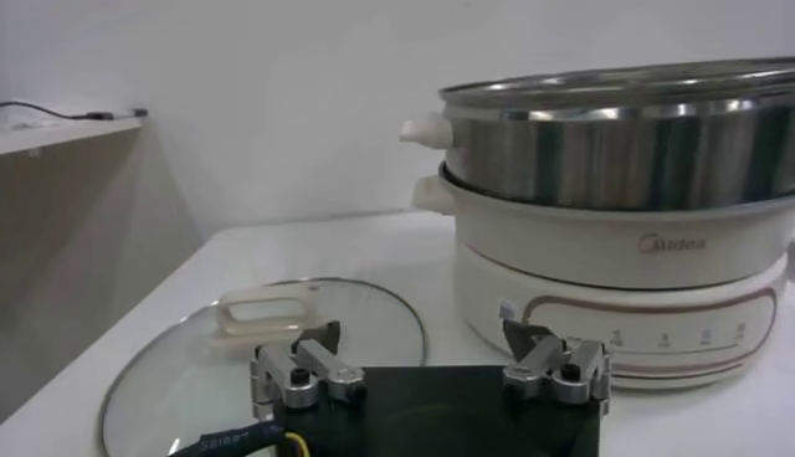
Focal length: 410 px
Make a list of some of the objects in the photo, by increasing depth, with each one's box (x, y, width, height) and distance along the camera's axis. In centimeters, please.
- stainless steel steamer pot: [404, 57, 391, 154]; 22.5 cm
- white electric cooker: [401, 58, 394, 331]; 24.2 cm
- glass pot lid: [99, 278, 328, 179]; 36.0 cm

